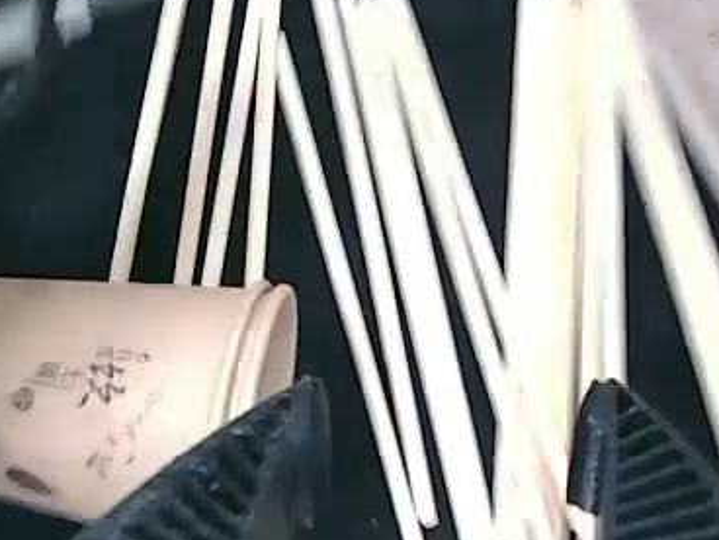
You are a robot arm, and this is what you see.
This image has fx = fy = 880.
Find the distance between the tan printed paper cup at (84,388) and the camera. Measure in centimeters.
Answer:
That's 20.9 cm.
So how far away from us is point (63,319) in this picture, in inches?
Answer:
Close to 8.7 in.
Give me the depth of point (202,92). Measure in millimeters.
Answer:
Roughly 276 mm from the viewpoint.
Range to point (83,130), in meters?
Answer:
The camera is 0.274 m from point (83,130).
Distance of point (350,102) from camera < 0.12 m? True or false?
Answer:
false
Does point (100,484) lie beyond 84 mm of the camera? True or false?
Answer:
true
